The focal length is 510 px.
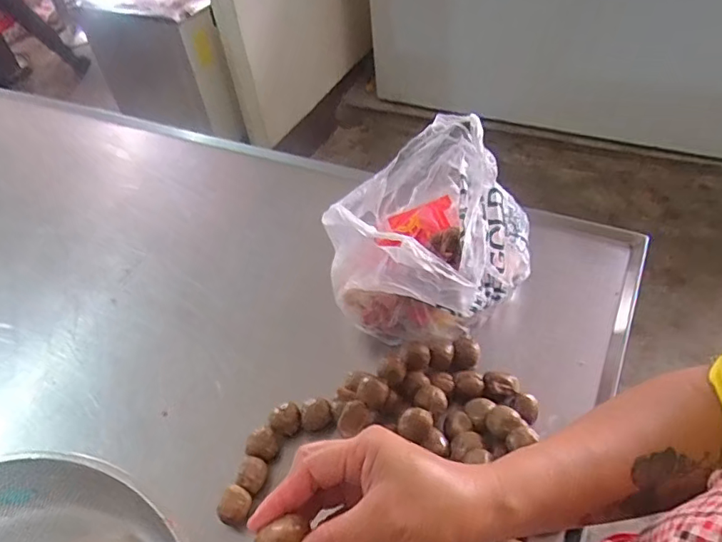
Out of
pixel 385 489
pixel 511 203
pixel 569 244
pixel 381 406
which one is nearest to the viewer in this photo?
pixel 385 489

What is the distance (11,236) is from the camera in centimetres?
88.8

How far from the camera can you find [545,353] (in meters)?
0.62

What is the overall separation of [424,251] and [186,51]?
1.79 meters

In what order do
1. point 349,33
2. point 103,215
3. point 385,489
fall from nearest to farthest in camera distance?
1. point 385,489
2. point 103,215
3. point 349,33

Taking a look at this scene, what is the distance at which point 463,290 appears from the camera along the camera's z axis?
488 mm

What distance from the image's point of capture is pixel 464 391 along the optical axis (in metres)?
0.58

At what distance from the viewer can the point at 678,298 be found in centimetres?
160.2

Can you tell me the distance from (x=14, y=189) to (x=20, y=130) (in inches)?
11.11

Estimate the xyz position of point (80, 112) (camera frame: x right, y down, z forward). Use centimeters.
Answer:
(-63.3, -35.8, 115.6)

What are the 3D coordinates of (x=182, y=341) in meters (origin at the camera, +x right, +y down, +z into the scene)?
(-0.243, 0.096, 0.700)

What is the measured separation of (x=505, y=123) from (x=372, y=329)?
6.537 ft

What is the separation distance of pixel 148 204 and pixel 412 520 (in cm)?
80.0

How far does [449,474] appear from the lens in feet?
0.96

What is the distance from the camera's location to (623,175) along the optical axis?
2.04 meters

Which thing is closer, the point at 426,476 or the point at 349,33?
the point at 426,476

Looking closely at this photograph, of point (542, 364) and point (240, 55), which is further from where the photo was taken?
point (240, 55)

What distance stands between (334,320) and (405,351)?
0.15 meters

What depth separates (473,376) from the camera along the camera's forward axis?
57.7 centimetres

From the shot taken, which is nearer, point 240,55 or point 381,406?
point 381,406

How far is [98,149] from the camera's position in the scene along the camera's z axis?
104.9 centimetres

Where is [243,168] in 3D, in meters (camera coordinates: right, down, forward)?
(-0.214, -0.187, 0.937)

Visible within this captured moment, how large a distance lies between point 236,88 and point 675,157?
5.952 feet
